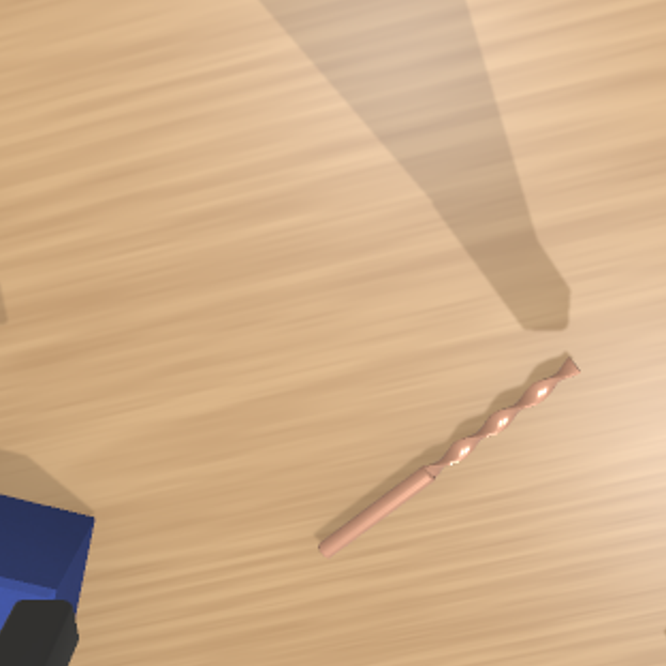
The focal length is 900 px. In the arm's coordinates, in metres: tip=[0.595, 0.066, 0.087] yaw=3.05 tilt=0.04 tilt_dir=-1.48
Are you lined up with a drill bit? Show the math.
Drill bit: pixel (432, 470)
Where the gripper would land: (390, 448)
Gap right in the image ≈ 0.008 m
Gap up in the image ≈ -0.003 m
Image right, in the arm's axes = (cos(yaw), sin(yaw)) = (cos(3.05), sin(3.05)) = (-0.996, 0.091)
Image up, in the arm's axes = (-sin(yaw), cos(yaw)) = (-0.091, -0.996)
Move = gap right * image right + gap up * image up = 0.008 * (-0.996, 0.091) + (-0.003) * (-0.091, -0.996) = (-0.008, 0.004) m
New position = tip + move = (0.595, 0.066) + (-0.008, 0.004) = (0.587, 0.070) m
Distance to move = sqrt((-0.008)^2 + 0.004^2) = 0.009 m
Lined up (within 0.02 m)? 0.009 < 0.02, so yes
